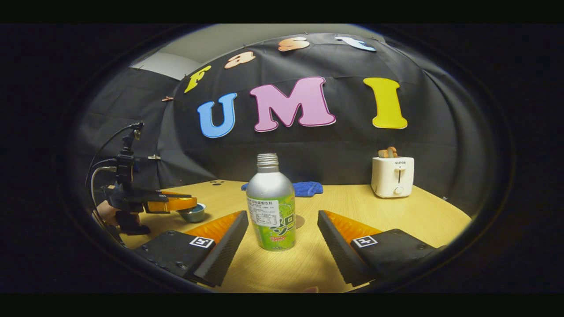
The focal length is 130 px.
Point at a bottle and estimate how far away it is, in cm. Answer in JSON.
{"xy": [271, 195], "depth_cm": 15.3}
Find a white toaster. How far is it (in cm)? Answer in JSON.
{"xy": [392, 170], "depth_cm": 28.5}
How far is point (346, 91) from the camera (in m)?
0.39
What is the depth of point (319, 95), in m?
0.43
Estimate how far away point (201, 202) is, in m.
0.41
